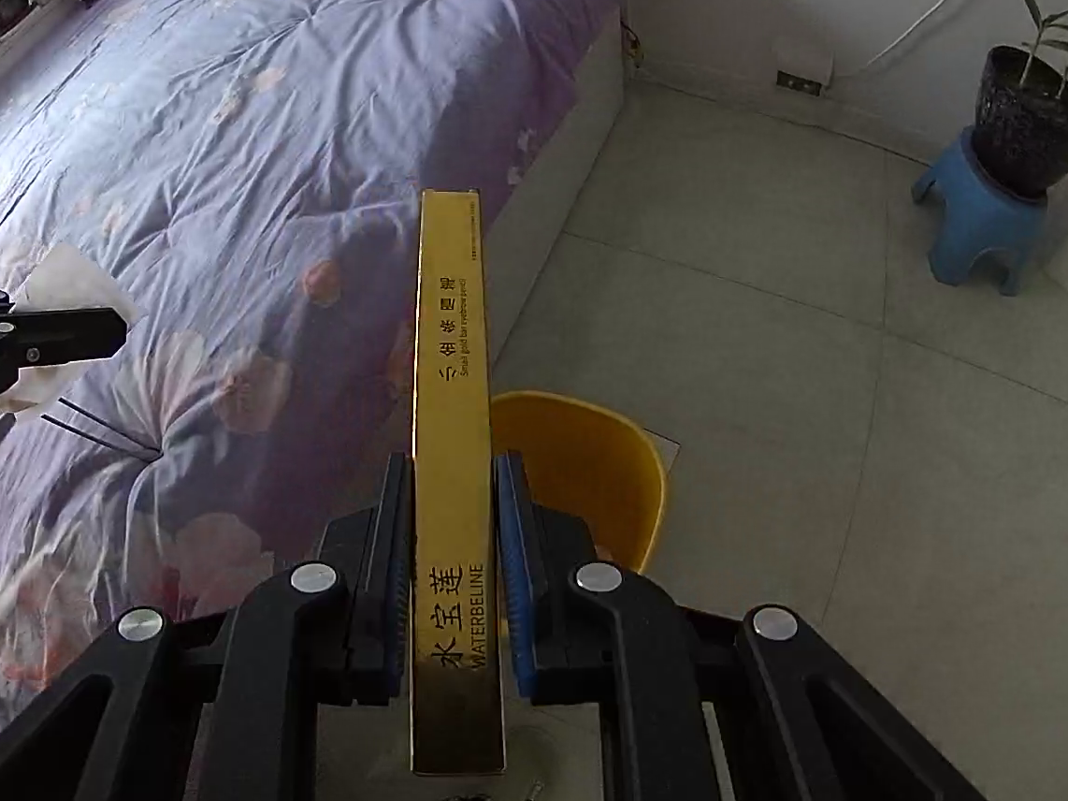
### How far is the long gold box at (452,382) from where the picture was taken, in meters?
0.13 meters.

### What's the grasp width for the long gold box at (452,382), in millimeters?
16 millimeters.

